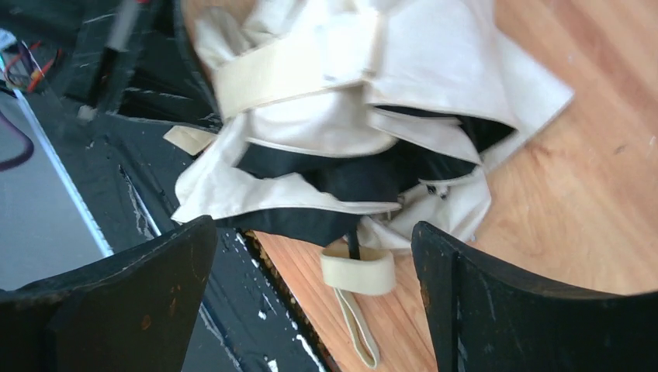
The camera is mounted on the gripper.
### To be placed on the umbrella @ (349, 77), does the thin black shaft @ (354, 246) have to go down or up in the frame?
up

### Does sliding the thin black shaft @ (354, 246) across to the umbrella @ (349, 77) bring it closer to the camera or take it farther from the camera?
closer

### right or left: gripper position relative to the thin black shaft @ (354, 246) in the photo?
left

